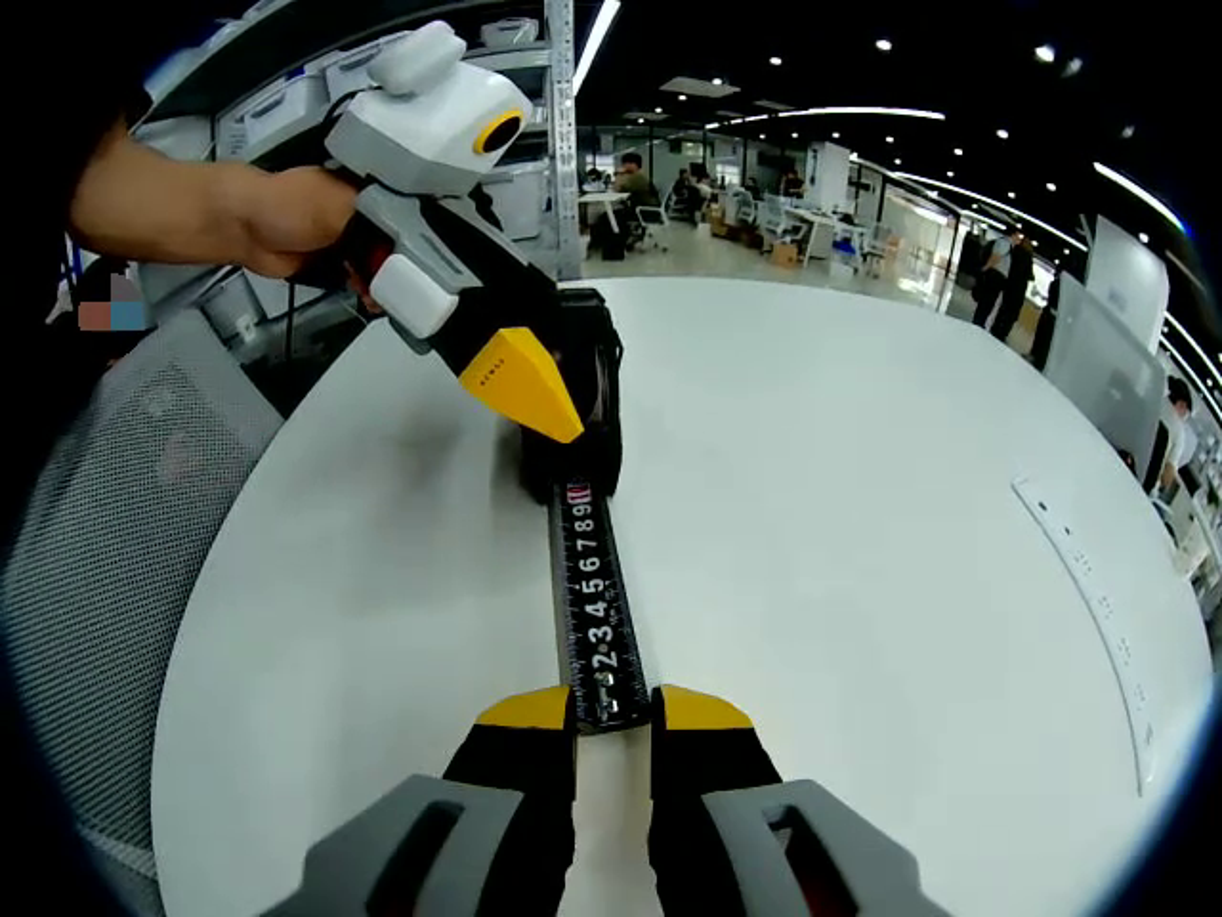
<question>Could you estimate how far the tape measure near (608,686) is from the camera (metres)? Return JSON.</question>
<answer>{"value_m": 0.110}</answer>
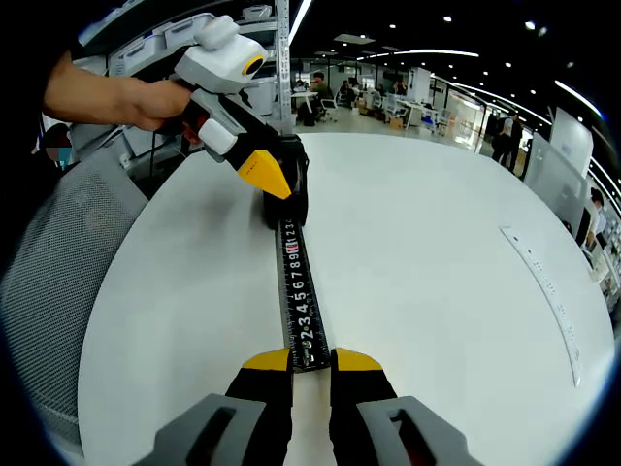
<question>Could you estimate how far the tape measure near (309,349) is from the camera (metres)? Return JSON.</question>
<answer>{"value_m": 0.109}</answer>
